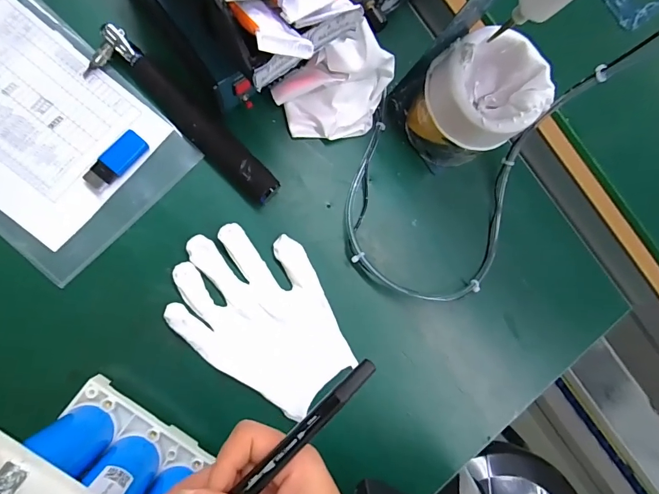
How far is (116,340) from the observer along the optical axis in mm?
331

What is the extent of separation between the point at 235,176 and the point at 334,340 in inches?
6.72

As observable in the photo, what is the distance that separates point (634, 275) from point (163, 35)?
1.693ft

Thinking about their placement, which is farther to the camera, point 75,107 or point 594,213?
point 594,213

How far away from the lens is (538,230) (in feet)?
1.341

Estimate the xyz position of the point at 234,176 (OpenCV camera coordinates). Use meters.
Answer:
(-0.083, -0.062, 0.342)

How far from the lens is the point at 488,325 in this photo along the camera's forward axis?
0.391 meters

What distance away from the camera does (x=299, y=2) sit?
242 mm

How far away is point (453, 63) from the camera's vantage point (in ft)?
1.004

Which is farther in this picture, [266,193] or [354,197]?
[354,197]

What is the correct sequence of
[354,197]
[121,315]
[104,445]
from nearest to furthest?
[104,445] < [121,315] < [354,197]

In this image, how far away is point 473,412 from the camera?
0.382 m

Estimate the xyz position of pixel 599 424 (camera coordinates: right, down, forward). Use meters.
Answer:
(0.535, 0.353, 0.784)

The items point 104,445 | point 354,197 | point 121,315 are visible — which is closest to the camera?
point 104,445

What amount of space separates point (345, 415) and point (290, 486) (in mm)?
177

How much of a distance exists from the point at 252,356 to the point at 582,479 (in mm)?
786

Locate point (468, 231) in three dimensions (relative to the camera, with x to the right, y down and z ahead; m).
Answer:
(0.142, -0.016, 0.403)

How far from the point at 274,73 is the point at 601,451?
894 millimetres

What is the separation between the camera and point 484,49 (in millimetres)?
338

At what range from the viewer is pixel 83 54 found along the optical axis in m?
0.342

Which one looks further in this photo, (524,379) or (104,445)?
(524,379)

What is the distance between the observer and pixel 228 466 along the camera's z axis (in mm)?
194

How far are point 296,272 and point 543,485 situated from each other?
526 mm
